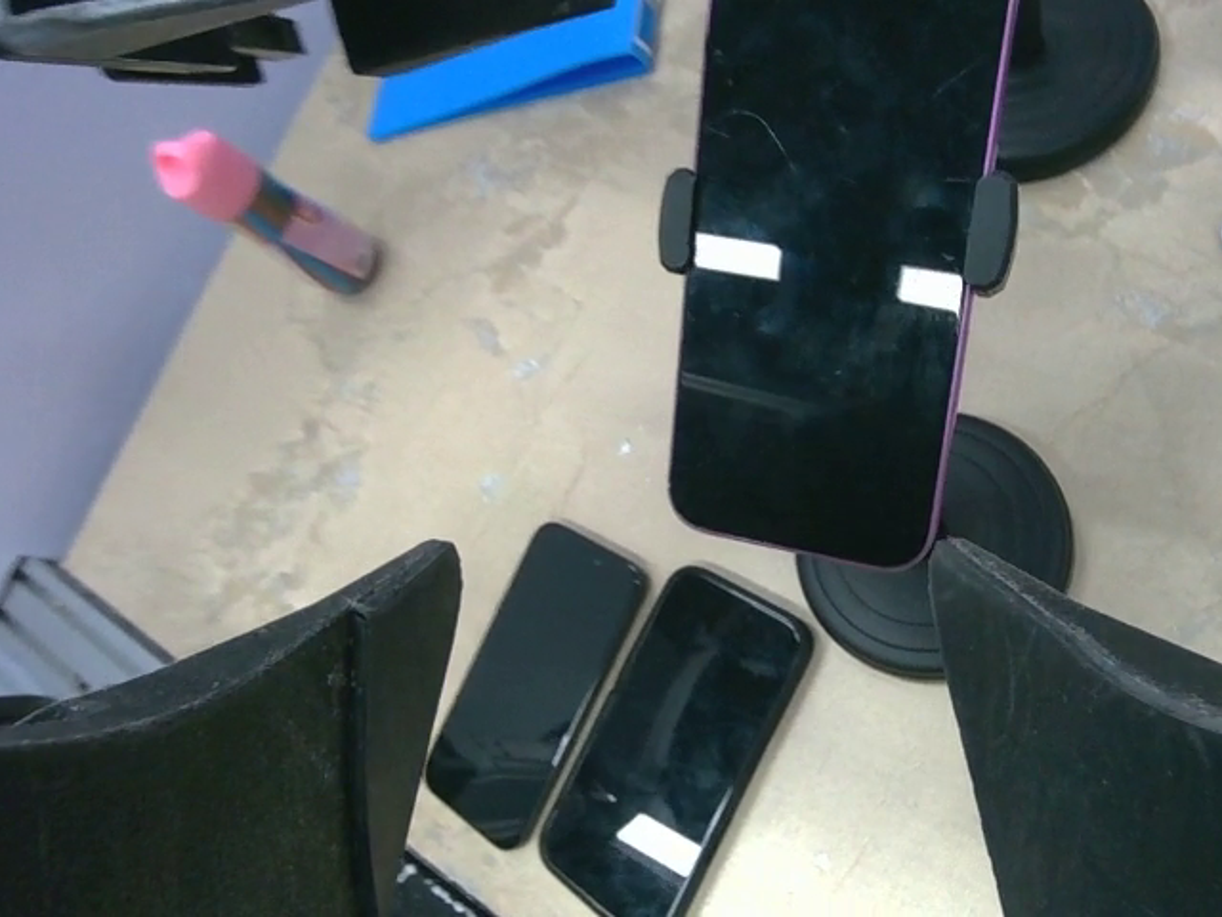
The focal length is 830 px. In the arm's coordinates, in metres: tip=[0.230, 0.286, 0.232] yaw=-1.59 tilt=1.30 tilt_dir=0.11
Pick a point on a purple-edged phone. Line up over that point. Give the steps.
Purple-edged phone: at (852, 86)
Going straight down, the gripper lands at: (934, 687)
Offset right in the picture ≈ 0.034 m, ignoring height (the point only appears left of the landing spot because of the viewpoint)
Offset up in the picture ≈ 0.109 m
Picture right, in the arm's axes = (cos(yaw), sin(yaw)) = (cos(-1.59), sin(-1.59)) = (-0.019, -1.000)
Picture up, in the arm's axes = (-sin(yaw), cos(yaw)) = (1.000, -0.019)
Move = offset right * picture right + offset up * picture up = 0.034 * (-0.019, -1.000) + 0.109 * (1.000, -0.019) = (0.108, -0.036) m
Goal = tip + move = (0.230, 0.286) + (0.108, -0.036) = (0.338, 0.250) m
Distance to move = sqrt(0.108^2 + (-0.036)^2) = 0.114 m
Lined up already (within 0.02 m)? 0.114 >= 0.02, so no
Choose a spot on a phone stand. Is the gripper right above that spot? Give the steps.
Phone stand: at (1083, 62)
Going straight down, the gripper lands at: (934, 687)
Offset right in the picture ≈ 0.099 m
Offset up in the picture ≈ 0.261 m
Picture right, in the arm's axes = (cos(yaw), sin(yaw)) = (cos(-1.59), sin(-1.59)) = (-0.019, -1.000)
Picture up, in the arm's axes = (-sin(yaw), cos(yaw)) = (1.000, -0.019)
Move = offset right * picture right + offset up * picture up = 0.099 * (-0.019, -1.000) + 0.261 * (1.000, -0.019) = (0.259, -0.104) m
Goal = tip + move = (0.230, 0.286) + (0.259, -0.104) = (0.489, 0.182) m
Distance to move = sqrt(0.259^2 + (-0.104)^2) = 0.279 m
Lined up (within 0.02 m)? 0.279 >= 0.02, so no
